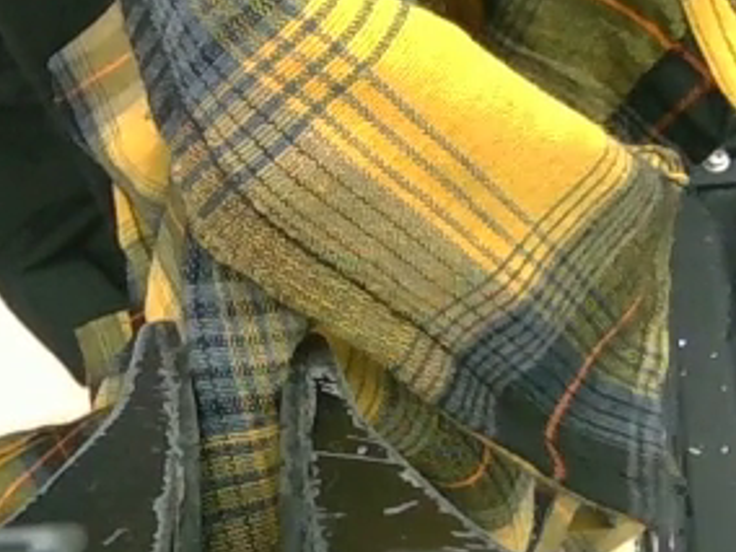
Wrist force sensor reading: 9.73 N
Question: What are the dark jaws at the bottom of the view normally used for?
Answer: They are used to grip and pick up objects.

Question: So how far away from us is the point at (x=390, y=161) in this picture? In cm, please. A rough figure will do. Reply in plain English.
Answer: Around 12 cm.

Question: Give me the depth of the point at (x=330, y=185). In cm, please. A rough figure will do. Reply in plain English.
Answer: It's roughly 11 cm from the lens.

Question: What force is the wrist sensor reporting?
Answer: 9.73 N

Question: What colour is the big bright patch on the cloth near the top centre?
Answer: Yellow

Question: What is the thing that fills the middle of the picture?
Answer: A piece of plaid fabric

